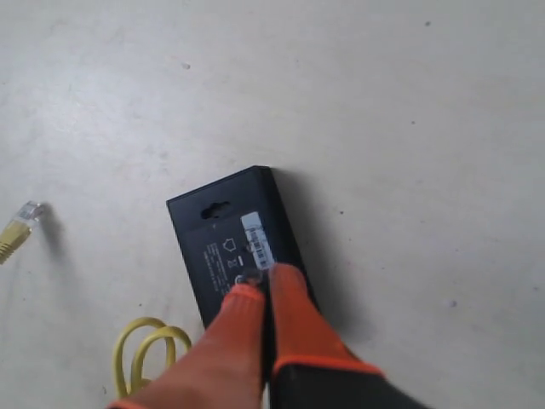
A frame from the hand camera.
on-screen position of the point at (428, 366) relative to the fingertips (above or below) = below
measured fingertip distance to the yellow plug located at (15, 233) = 8 in
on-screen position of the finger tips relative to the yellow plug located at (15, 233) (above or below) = below
